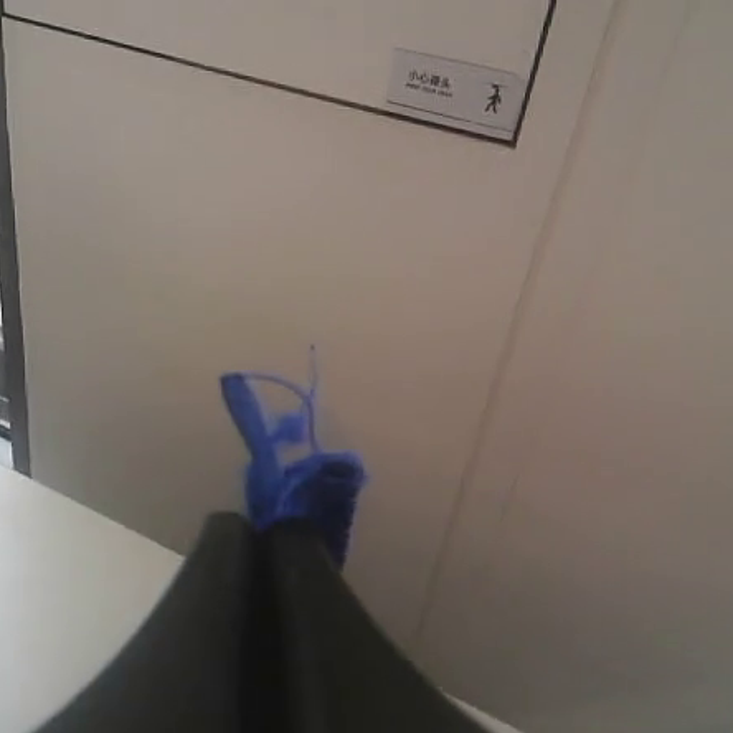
<question>Give the true size of the small white sign along its longest axis.</question>
<answer>149 mm</answer>
